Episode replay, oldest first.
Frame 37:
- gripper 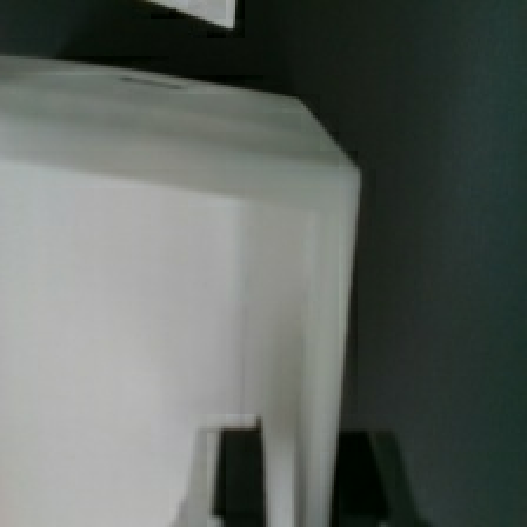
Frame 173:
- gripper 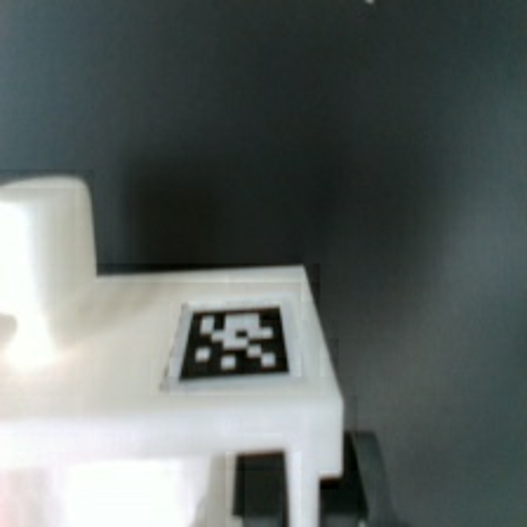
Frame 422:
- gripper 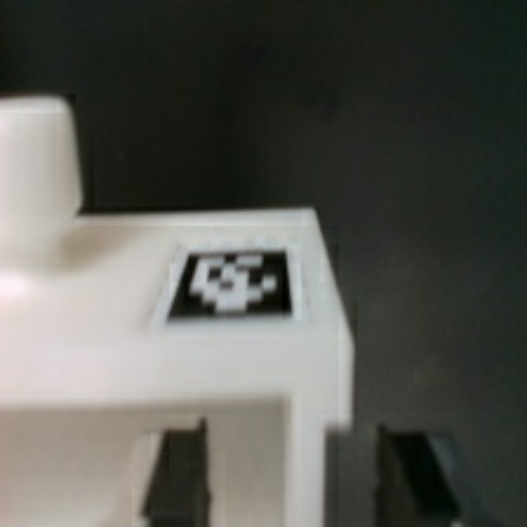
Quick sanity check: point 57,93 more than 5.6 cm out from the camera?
Yep.
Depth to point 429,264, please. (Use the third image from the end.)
It's roughly 18.8 cm from the lens.
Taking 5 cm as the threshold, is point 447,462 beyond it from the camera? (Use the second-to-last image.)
Yep.
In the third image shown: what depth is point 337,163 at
Around 14.0 cm.
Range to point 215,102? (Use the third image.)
Somewhere near 13.5 cm.
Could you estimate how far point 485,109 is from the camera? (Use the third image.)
13.6 cm or so.
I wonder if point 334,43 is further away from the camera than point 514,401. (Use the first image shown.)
Nope.
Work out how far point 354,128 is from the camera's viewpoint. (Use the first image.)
Point 354,128 sits about 17.7 cm away.
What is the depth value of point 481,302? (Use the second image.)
10.9 cm, roughly.
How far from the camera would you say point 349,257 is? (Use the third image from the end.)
It's roughly 18.6 cm from the lens.
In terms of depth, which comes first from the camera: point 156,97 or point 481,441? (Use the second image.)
Point 156,97 is the nearer one.
